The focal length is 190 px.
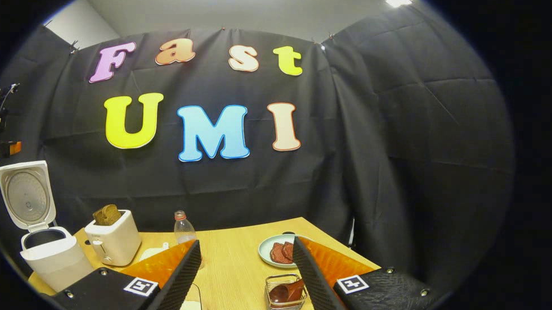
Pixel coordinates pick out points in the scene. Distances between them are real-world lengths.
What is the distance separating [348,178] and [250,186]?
1.881ft

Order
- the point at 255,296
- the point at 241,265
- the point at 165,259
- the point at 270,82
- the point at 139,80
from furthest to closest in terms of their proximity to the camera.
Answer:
the point at 270,82 > the point at 139,80 > the point at 241,265 > the point at 255,296 > the point at 165,259

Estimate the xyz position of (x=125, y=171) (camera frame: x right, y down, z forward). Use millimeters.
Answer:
(-754, 82, 682)

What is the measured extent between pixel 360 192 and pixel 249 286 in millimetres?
789

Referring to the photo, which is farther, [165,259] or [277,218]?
[277,218]

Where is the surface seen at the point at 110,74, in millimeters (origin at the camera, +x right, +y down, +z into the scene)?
(-959, -599, 633)

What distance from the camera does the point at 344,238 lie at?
960 millimetres

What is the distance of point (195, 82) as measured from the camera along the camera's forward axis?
34.87 inches

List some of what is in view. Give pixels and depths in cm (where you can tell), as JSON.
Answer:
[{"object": "rice cooker", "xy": [47, 246]}, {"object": "toaster", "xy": [112, 238], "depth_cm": 31.2}, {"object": "bottle", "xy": [184, 229], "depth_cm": 41.3}, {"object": "plate", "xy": [265, 251], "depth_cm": 54.0}, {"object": "table", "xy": [232, 308]}]

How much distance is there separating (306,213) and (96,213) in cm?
106.4

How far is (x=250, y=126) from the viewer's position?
3.232 ft

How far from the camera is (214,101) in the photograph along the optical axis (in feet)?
3.023

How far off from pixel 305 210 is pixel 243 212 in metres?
0.377

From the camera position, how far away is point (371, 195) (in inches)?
34.50

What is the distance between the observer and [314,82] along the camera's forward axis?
3.936 ft

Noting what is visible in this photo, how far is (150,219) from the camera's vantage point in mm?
716

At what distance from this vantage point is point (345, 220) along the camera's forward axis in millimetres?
968

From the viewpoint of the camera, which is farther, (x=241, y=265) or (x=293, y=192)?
(x=293, y=192)
